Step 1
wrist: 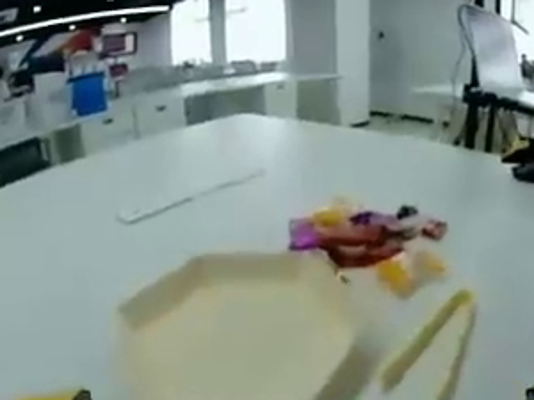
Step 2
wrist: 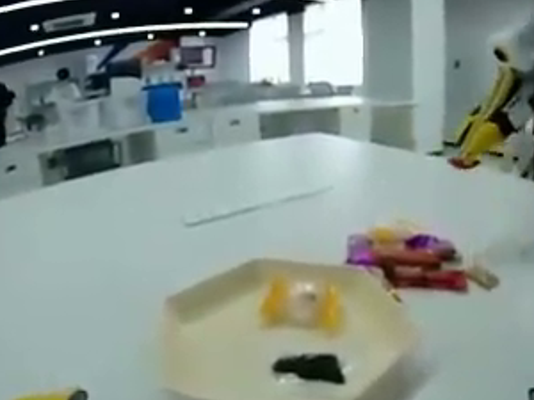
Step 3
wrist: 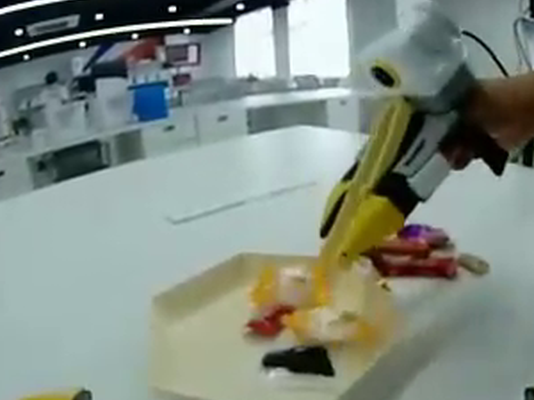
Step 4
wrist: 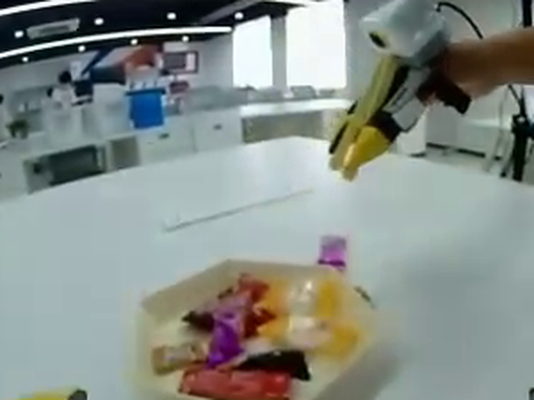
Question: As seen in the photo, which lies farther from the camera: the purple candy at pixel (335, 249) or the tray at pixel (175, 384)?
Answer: The purple candy is the farther one.

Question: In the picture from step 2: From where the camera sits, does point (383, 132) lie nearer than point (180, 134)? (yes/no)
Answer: no

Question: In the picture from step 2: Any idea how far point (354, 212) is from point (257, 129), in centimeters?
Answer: It's about 227.0 cm.

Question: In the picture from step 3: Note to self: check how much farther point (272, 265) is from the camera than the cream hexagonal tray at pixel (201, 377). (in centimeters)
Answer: Around 11.8 cm, I think.

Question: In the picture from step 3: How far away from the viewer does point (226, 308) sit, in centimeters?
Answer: About 34.5 cm.

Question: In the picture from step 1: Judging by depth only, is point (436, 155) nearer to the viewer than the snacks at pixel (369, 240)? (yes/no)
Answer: no

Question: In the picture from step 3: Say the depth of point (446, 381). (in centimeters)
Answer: 23.0 cm, roughly.

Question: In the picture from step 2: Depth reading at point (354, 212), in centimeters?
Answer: Its depth is about 61.2 cm.

